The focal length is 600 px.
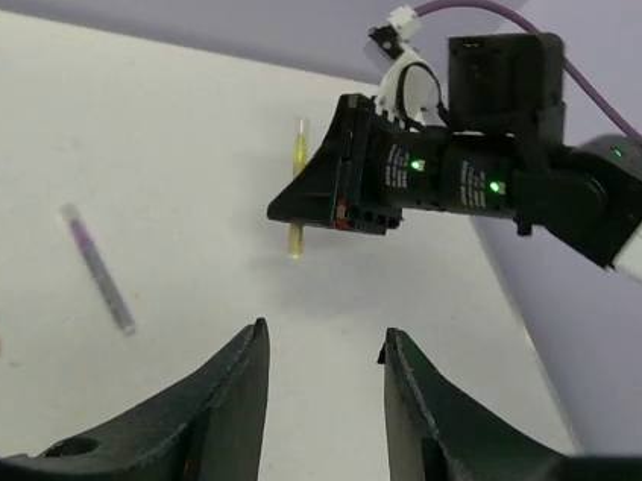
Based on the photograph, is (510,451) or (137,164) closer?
(510,451)

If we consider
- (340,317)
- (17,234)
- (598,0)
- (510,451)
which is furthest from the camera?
(598,0)

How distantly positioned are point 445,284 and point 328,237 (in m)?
0.178

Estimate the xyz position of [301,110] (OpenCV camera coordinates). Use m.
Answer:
(-0.024, -0.162, 0.750)

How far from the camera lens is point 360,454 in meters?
0.549

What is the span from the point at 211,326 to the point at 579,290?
51.6 centimetres

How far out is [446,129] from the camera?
413mm

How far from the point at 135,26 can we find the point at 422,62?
13.84 inches

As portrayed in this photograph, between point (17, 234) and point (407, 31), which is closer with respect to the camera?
point (407, 31)

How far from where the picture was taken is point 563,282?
80.3cm

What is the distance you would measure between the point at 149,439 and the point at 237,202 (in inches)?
21.49

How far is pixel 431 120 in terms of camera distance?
0.455m

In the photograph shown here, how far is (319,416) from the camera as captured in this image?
54.4 cm

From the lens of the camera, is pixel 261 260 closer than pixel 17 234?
No

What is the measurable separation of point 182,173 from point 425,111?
26.1cm

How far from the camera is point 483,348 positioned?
72.6 centimetres

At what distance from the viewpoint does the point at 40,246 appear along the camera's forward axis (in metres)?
0.480

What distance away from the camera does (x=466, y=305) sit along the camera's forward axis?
2.456ft

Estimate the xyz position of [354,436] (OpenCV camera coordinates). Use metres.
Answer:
(0.032, 0.186, 0.555)

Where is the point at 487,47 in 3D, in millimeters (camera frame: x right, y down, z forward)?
(100, -115, 354)

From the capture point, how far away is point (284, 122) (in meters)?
0.721

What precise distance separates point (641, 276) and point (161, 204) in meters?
0.410

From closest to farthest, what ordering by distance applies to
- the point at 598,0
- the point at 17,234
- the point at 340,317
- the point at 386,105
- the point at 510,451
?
the point at 510,451 → the point at 386,105 → the point at 17,234 → the point at 340,317 → the point at 598,0
